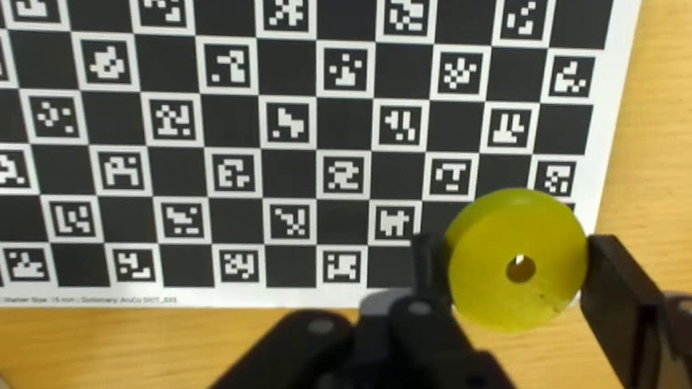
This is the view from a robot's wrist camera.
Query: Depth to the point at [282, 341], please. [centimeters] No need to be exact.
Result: About 12 cm
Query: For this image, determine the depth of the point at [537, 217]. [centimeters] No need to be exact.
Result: About 16 cm
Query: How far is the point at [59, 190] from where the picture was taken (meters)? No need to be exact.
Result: About 0.25 m
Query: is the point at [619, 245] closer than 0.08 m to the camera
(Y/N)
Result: N
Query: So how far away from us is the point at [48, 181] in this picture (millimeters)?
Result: About 249 mm
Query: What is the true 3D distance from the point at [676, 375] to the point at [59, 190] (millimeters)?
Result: About 217 mm
